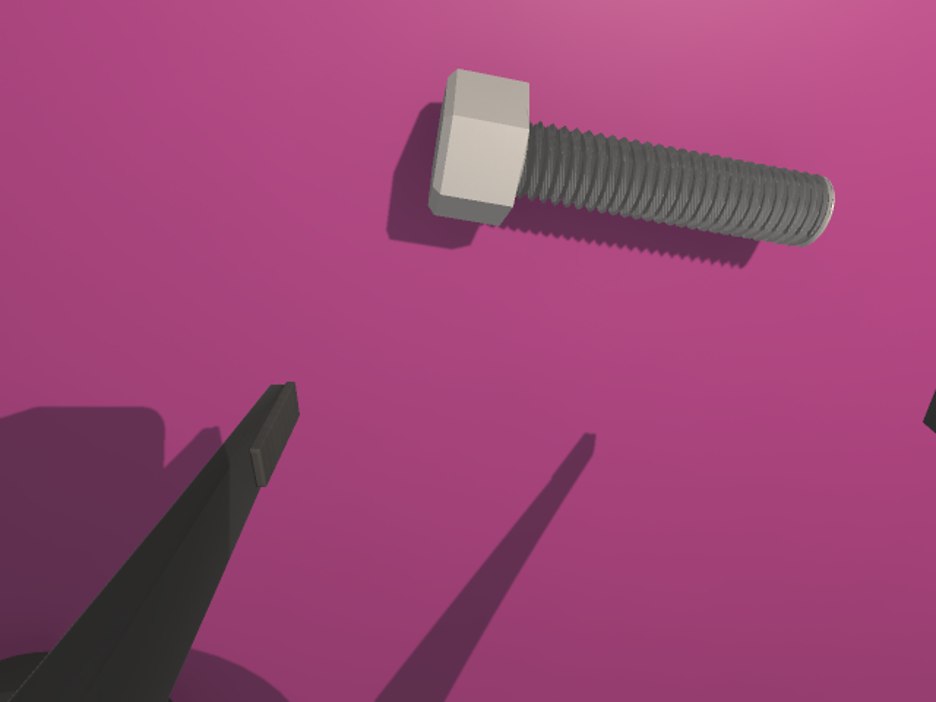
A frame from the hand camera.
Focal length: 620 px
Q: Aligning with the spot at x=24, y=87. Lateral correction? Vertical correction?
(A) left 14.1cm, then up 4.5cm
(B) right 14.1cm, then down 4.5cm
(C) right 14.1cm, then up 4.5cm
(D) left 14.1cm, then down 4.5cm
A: (A)
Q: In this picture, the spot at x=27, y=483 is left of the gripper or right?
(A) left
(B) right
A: (A)
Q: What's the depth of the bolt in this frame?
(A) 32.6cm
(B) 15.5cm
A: (B)
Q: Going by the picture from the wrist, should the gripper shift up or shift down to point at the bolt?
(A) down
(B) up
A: (B)
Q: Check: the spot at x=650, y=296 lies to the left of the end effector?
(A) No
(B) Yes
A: (A)
